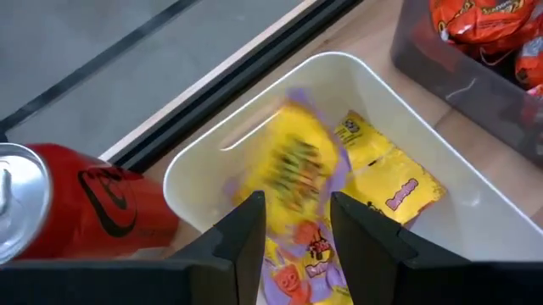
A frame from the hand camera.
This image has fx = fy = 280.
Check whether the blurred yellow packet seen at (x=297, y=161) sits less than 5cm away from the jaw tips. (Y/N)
N
